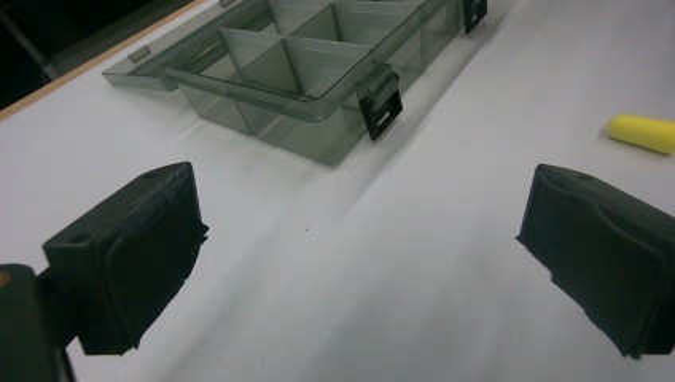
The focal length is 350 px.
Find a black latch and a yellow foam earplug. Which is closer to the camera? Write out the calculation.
Black latch: at (381, 104), depth ~ 17.1 cm
Yellow foam earplug: at (645, 131), depth ~ 14.1 cm
Comparison: 14.1 < 17.1
Answer: yellow foam earplug
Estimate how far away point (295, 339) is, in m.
0.12
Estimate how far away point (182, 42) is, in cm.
22.5
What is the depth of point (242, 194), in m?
0.18
